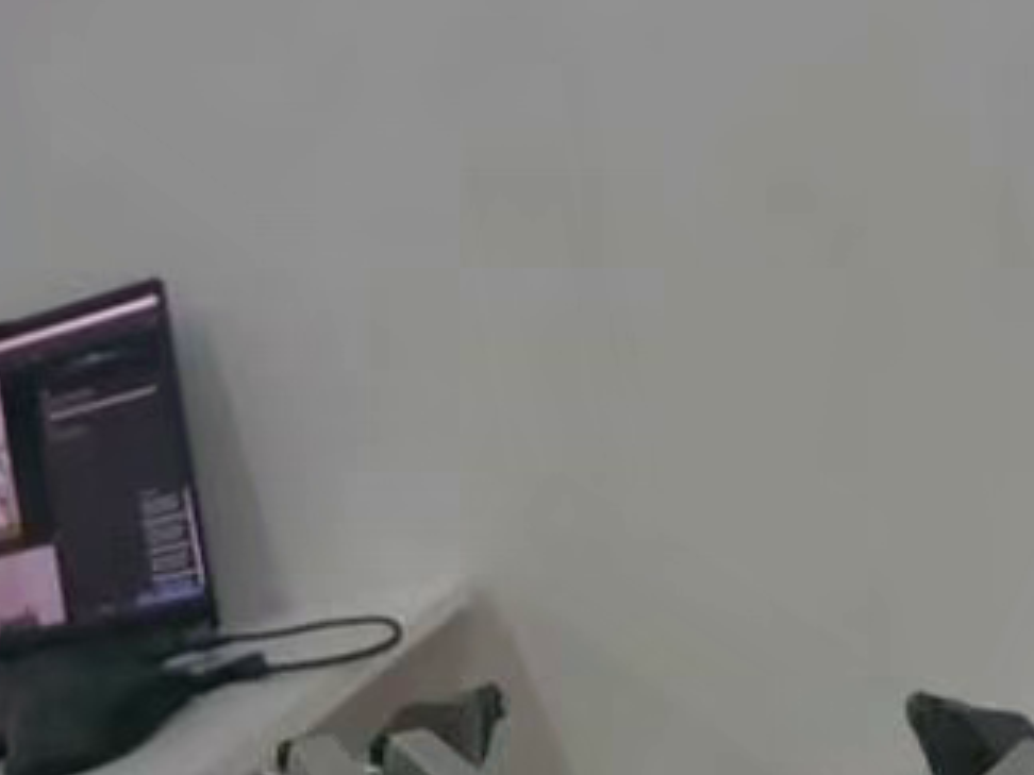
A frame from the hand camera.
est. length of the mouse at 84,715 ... 98 millimeters
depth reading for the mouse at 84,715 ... 484 millimeters
